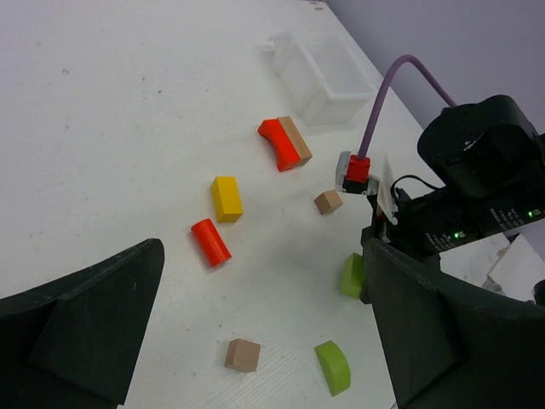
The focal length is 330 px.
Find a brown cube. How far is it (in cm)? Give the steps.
Position in the image: (243, 354)
Edges: (226, 351), (258, 359)
Span in pixels = sqrt((258 - 226)^2 + (359 - 351)^2) = 33 px
True span: about 3.3 cm
Depth = focal length * true span / span in pixels = 330 * 3.3 / 33 = 33.0 cm
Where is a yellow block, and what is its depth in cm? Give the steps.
Position in the image: (227, 198)
Edges: (221, 176), (231, 223)
Span in pixels = sqrt((231 - 221)^2 + (223 - 176)^2) = 48 px
True span: about 5.9 cm
Depth = focal length * true span / span in pixels = 330 * 5.9 / 48 = 40.6 cm
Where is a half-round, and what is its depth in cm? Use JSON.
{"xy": [332, 367], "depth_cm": 36.6}
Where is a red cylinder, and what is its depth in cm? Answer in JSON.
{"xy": [210, 243], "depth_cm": 36.6}
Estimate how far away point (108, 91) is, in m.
0.42
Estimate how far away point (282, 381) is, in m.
0.35
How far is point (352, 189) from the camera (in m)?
0.32
